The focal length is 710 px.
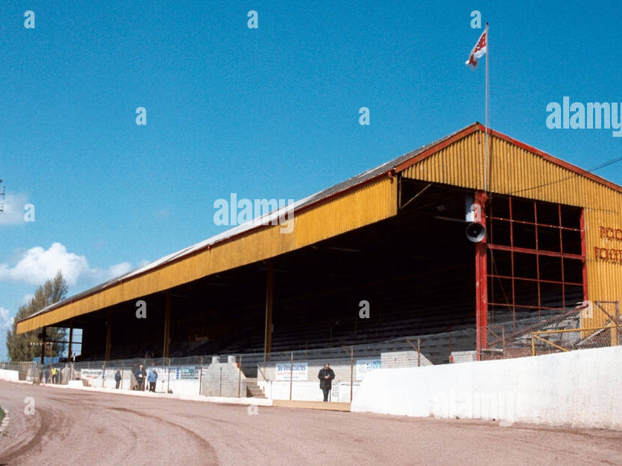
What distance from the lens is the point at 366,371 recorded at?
27199 millimetres

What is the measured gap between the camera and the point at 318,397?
29137mm

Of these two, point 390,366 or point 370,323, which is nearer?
point 390,366

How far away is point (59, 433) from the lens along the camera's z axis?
15.5m

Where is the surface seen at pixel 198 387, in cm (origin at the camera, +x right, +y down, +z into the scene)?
(-607, 833, 3762)

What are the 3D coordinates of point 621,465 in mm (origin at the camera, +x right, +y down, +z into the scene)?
(4221, 3183, 9981)

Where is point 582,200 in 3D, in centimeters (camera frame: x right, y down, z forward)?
(1094, -131, 2977)

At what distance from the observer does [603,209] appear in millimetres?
30336

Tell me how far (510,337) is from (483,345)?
101cm

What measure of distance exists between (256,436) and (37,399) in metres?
19.7

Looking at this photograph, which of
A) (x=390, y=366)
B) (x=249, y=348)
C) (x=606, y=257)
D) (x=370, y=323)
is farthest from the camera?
(x=249, y=348)

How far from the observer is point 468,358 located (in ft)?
78.9

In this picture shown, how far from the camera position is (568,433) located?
543 inches

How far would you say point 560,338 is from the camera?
76.2ft

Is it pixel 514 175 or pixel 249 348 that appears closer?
pixel 514 175

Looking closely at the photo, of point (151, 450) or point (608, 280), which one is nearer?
point (151, 450)

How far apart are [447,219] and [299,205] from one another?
7.20 meters

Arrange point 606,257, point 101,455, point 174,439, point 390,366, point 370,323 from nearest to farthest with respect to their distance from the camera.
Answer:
point 101,455, point 174,439, point 390,366, point 606,257, point 370,323

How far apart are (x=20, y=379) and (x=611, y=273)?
2325 inches

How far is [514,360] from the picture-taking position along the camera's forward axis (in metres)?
17.0

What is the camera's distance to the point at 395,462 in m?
10.7

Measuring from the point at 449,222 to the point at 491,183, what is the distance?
5.06 m

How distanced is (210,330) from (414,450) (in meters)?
44.4
